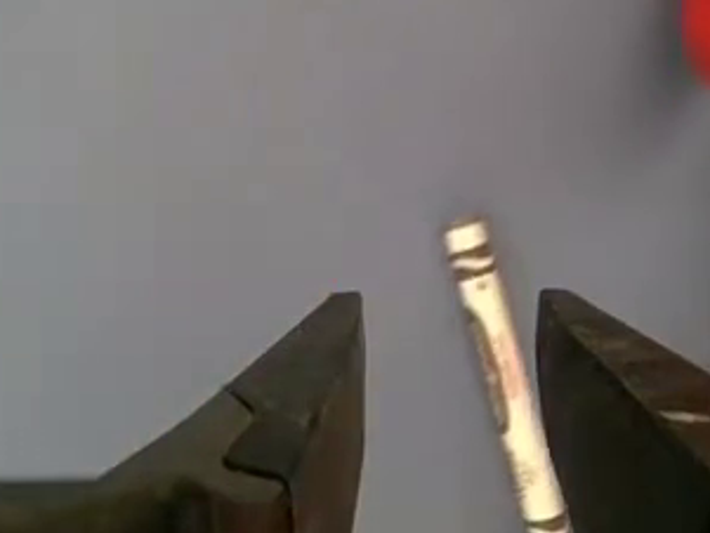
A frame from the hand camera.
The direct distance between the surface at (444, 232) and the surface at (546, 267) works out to 1 inch.
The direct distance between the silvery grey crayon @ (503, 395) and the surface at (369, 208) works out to 2 inches.
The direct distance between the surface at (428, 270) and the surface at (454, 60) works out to 2 inches.
